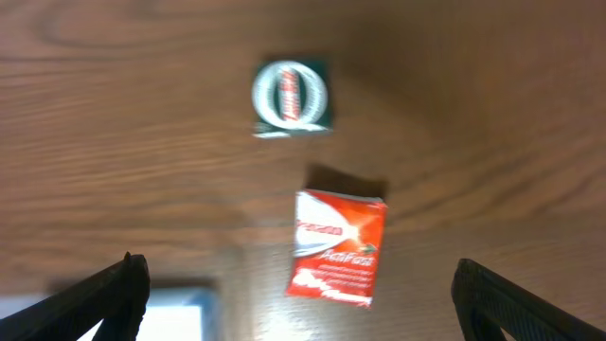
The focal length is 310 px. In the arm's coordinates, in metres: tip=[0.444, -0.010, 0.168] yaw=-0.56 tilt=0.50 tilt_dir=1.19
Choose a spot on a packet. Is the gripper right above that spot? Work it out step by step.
Packet: at (339, 218)
Where the gripper would land: (318, 226)
Offset right in the image ≈ 0.016 m
Offset up in the image ≈ 0.006 m
Image right, in the arm's axes = (cos(yaw), sin(yaw)) = (cos(-0.56), sin(-0.56)) = (0.847, -0.531)
Image up, in the arm's axes = (-sin(yaw), cos(yaw)) = (0.531, 0.847)
Move = offset right · image right + offset up · image up = 0.016 · (0.847, -0.531) + 0.006 · (0.531, 0.847) = (0.017, -0.003) m
Goal = tip + move = (0.444, -0.010) + (0.017, -0.003) = (0.461, -0.013) m
Length of the move = √(0.017² + (-0.003)²) = 0.017 m
Lined up (within 0.02 m)? 0.017 < 0.02, so yes
